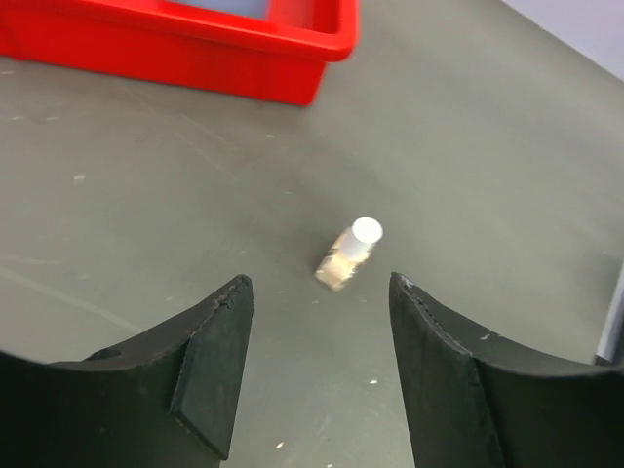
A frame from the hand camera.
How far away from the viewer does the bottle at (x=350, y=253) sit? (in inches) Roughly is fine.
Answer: Approximately 9 inches.
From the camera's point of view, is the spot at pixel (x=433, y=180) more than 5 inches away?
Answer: yes
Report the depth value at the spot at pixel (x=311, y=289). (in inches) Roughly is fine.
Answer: Around 10 inches.
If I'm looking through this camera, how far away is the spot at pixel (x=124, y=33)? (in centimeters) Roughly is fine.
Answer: The camera is 25 centimeters from the spot at pixel (x=124, y=33).
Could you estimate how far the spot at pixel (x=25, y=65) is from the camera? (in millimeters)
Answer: I'd estimate 283 millimeters.
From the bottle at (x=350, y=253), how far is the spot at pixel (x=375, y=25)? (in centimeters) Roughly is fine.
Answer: It's about 28 centimeters.
